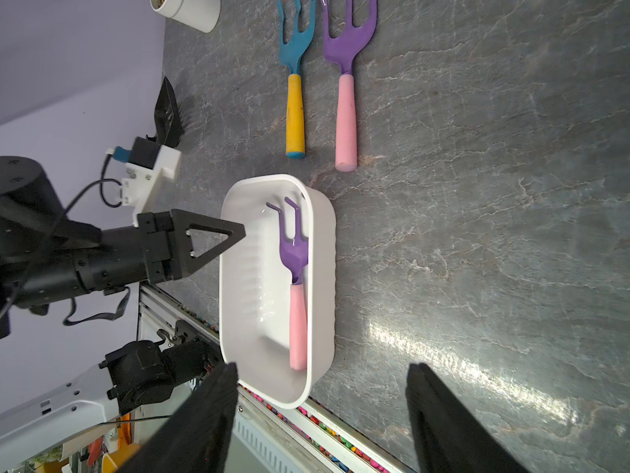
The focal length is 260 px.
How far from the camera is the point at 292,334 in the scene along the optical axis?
34.0cm

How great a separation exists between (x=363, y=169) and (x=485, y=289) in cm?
16.8

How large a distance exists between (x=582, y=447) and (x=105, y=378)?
54.1 cm

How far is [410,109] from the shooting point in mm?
274

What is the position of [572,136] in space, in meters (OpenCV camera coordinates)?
(0.200, -0.072, 0.200)

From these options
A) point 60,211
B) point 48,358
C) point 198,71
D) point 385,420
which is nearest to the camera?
point 60,211

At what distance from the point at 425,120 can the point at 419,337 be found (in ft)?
0.68

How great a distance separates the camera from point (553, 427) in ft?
0.69

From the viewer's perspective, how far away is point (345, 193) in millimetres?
323

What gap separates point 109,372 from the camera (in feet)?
1.31

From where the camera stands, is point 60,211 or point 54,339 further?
point 54,339

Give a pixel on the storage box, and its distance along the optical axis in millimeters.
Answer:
(254, 286), 394 millimeters

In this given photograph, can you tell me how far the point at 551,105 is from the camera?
20.7 cm

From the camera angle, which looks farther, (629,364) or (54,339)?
(54,339)

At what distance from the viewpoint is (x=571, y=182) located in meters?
0.20

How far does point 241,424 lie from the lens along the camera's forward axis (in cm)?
44.8

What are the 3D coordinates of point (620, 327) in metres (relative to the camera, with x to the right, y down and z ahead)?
(0.220, 0.061, 0.187)

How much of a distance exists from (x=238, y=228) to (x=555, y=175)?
0.30 metres
